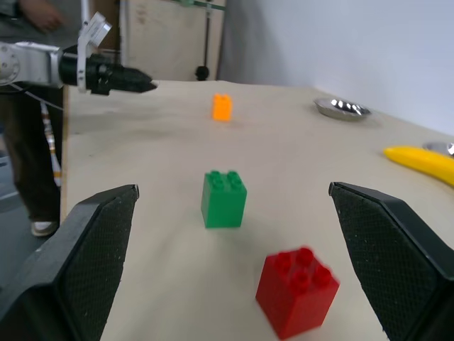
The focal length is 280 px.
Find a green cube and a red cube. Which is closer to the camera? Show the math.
Green cube: at (223, 198), depth: about 23.5 cm
Red cube: at (297, 288), depth: about 15.0 cm
Depths: 15.0 < 23.5
Closer to the camera: red cube
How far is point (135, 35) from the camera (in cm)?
119.2
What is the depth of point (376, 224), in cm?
7.6
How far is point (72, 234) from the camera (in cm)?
6.4
